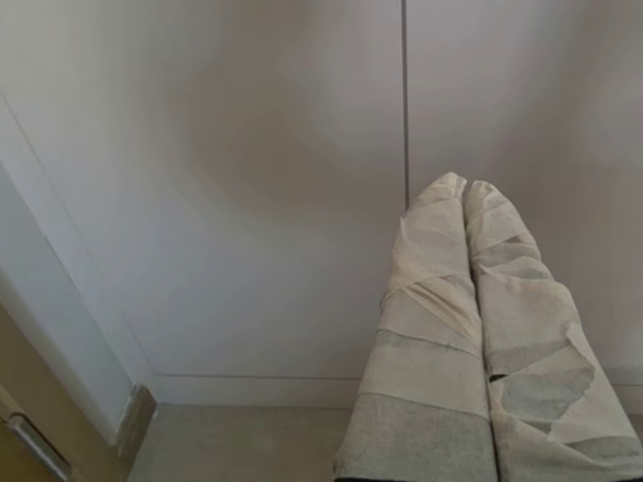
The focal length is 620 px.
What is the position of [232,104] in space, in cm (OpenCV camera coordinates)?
(-9.7, -15.1, 70.3)

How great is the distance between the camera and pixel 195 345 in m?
1.041

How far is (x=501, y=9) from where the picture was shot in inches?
23.15

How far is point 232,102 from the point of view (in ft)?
2.299

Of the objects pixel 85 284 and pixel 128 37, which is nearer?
pixel 128 37

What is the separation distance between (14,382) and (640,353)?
894mm

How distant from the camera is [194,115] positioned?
0.718 metres

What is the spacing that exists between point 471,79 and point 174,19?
0.307 metres

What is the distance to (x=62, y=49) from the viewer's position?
673 mm

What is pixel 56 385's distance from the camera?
877mm

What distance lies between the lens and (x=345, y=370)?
106.2 cm

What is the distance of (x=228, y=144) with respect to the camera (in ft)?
2.436

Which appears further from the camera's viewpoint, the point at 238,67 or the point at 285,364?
the point at 285,364

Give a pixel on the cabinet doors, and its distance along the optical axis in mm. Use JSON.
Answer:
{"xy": [417, 76], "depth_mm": 652}

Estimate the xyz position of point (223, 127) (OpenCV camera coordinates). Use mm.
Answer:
(-109, -130, 725)

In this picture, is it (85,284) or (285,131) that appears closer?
(285,131)

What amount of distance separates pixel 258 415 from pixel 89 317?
0.359 m

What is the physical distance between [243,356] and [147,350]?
0.501 feet
